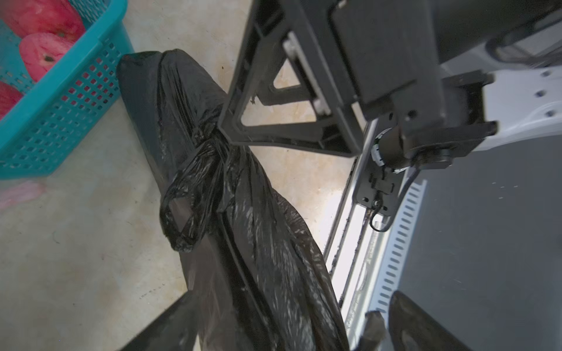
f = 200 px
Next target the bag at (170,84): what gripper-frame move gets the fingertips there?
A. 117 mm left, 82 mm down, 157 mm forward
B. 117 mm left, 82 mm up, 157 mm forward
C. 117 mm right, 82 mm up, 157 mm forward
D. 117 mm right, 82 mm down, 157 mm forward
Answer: B. 117 mm left, 82 mm up, 157 mm forward
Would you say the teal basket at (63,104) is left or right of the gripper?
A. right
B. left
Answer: B. left
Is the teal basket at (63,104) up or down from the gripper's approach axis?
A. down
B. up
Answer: B. up
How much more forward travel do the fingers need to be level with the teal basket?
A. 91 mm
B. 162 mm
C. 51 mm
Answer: B. 162 mm
